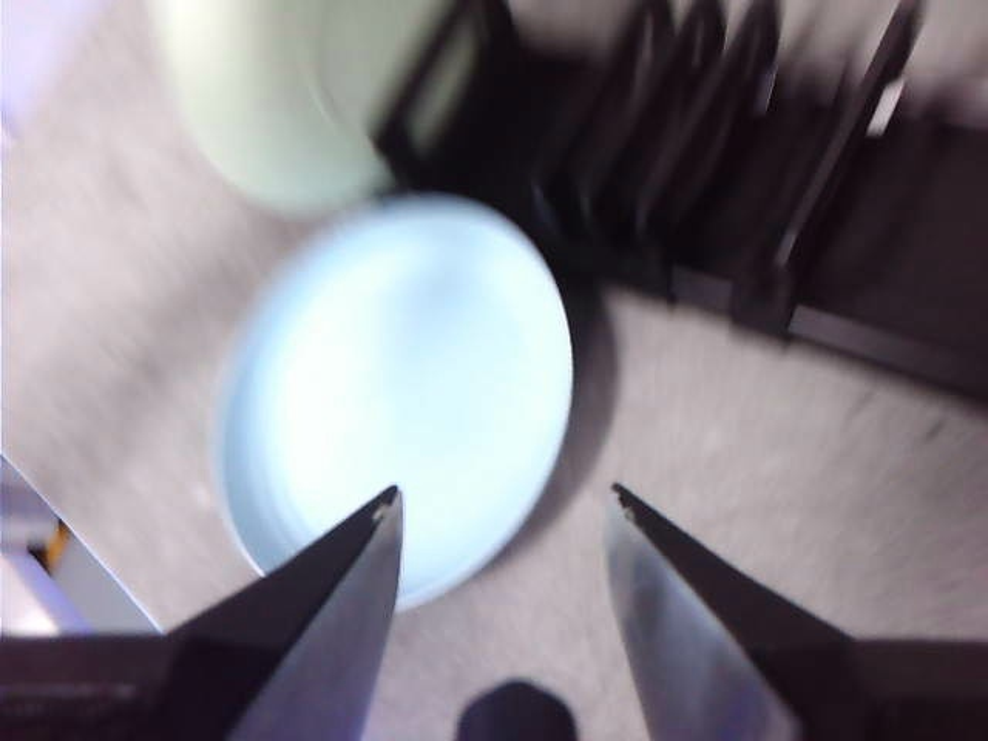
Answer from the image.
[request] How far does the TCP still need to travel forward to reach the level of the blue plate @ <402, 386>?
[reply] 0.213 meters in the pointing direction.
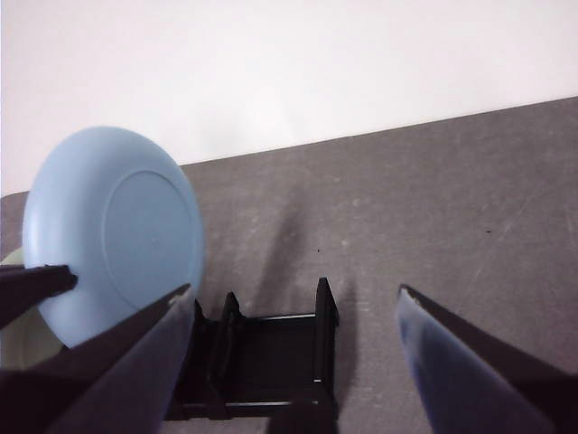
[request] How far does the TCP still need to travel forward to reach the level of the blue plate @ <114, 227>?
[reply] 0.161 meters in the pointing direction.
